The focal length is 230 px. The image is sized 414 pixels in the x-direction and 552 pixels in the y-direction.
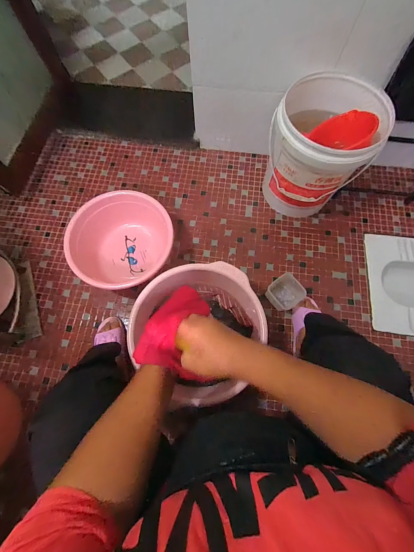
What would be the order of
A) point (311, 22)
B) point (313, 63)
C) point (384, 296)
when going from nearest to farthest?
point (311, 22) < point (313, 63) < point (384, 296)

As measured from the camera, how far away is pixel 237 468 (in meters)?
0.237

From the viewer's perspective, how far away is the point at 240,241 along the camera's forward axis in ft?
3.008

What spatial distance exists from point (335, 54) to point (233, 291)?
2.451 ft

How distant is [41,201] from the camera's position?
97.8 cm

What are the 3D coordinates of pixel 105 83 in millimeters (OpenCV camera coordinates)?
(-501, -947, 1139)

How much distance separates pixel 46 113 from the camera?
1.005m

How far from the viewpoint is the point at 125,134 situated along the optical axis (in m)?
1.294

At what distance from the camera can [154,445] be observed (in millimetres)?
295

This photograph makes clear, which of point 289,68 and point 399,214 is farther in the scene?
point 399,214

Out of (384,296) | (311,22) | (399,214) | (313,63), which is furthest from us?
(399,214)

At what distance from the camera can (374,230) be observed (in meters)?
0.926

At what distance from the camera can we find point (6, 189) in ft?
3.041

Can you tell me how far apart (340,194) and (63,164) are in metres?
1.209

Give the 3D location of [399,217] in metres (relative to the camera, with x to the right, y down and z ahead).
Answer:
(0.772, -0.235, 0.929)

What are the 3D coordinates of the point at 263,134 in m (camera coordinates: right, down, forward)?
(0.228, -0.572, 0.936)

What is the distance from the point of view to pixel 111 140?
106.6cm

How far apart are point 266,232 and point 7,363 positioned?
1041 mm

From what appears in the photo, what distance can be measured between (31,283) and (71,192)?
41.1 centimetres

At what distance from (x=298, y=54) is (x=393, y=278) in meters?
0.937

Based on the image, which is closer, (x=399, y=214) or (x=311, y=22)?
(x=311, y=22)

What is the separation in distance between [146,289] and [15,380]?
571mm
